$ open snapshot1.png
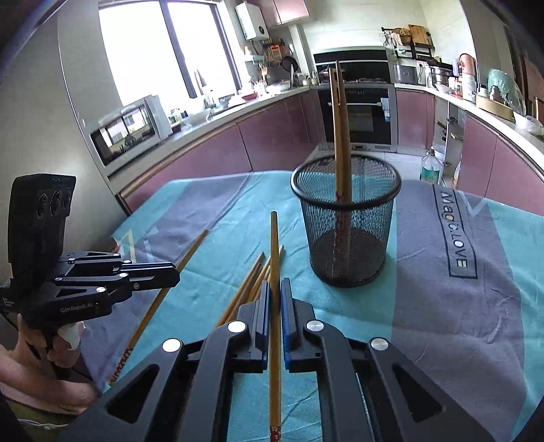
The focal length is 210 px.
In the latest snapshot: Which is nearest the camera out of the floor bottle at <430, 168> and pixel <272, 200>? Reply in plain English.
Looks like pixel <272, 200>.
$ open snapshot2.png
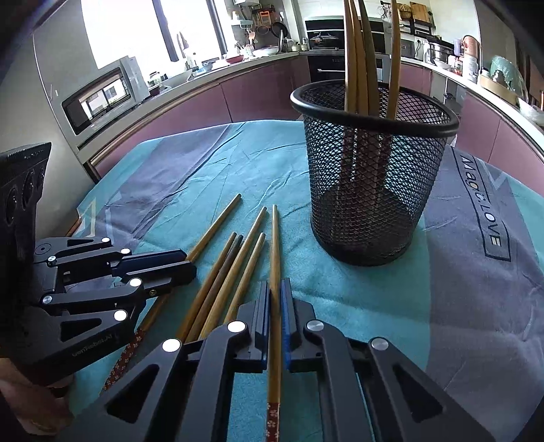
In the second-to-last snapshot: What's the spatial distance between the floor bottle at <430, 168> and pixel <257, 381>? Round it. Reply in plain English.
It comes to 1.77 metres.
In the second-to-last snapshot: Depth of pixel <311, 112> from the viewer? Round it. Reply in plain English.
Somewhere near 1.96 metres.
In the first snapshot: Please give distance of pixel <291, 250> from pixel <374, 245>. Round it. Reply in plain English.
Looks like 0.11 metres.
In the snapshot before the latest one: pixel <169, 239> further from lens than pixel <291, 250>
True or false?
true
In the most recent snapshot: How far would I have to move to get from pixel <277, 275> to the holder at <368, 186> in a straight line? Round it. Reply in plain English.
Approximately 0.08 metres.
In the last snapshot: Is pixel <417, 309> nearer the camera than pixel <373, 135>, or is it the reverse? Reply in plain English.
Pretty sure it's pixel <373, 135>.
